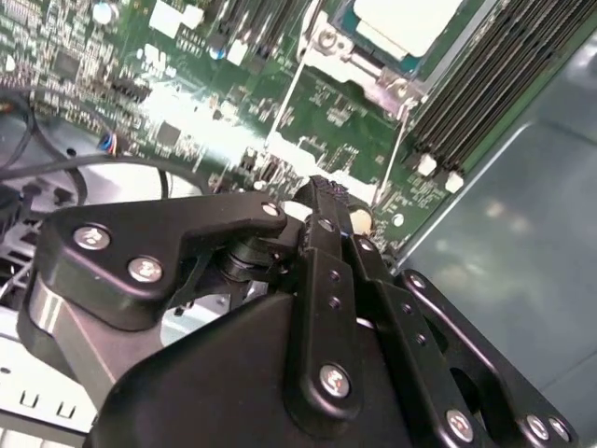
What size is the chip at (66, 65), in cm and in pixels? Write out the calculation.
Real size ~ 1.2 cm
Opposite edges: (54, 61), (77, 69)
Apparent size = sqrt((77 - 54)**2 + (69 - 61)**2) = 24 px
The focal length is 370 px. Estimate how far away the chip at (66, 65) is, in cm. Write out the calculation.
Depth = focal length * real size / apparent size = 370 * 1.2 / 24 = 18.5 cm
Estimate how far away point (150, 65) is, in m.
0.188
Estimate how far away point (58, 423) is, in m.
0.204
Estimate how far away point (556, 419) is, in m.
0.086
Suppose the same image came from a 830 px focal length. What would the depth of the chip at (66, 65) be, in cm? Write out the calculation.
Depth = focal length * real size / apparent size = 830 * 1.2 / 24 = 41.5 cm
